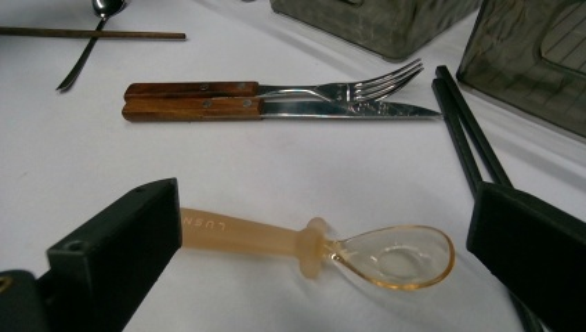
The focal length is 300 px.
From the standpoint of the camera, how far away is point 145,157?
0.185m

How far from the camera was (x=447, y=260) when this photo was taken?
12.4 centimetres

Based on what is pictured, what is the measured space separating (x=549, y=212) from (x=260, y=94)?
162 mm

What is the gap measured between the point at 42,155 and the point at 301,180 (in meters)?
0.177

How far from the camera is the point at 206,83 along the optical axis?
20.6 centimetres

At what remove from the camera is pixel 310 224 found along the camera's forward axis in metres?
0.140

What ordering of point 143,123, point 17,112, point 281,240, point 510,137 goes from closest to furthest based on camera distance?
point 281,240 < point 510,137 < point 143,123 < point 17,112

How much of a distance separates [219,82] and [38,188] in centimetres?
12.8

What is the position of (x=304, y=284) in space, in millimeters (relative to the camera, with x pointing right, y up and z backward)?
(5, -50, -127)

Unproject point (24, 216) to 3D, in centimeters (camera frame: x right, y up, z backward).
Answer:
(-15.1, -2.8, -16.7)

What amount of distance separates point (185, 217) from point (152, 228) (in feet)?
0.203

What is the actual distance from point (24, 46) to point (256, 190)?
0.324 m

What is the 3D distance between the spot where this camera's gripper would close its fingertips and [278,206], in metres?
0.043

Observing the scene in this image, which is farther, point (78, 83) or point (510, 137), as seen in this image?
point (78, 83)

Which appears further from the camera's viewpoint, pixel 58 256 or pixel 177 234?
pixel 177 234

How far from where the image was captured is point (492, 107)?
0.175 m

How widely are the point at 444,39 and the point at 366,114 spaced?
102 millimetres

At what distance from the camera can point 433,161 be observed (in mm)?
156

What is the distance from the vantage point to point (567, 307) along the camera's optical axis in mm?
62

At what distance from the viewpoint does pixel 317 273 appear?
124 mm

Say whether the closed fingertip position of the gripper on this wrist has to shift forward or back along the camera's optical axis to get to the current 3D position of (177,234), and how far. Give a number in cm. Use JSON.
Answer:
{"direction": "back", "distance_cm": 2.6}

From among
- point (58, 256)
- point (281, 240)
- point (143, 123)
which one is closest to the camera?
point (58, 256)

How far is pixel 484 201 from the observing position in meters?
0.080

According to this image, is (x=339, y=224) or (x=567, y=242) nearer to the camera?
(x=567, y=242)

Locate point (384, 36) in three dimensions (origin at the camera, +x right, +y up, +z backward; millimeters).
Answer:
(63, 89, -203)

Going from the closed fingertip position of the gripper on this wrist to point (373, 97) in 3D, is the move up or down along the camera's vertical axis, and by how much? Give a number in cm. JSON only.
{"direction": "up", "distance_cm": 5.2}

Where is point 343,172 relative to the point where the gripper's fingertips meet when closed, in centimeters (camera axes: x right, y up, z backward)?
(1.8, 0.6, -4.7)
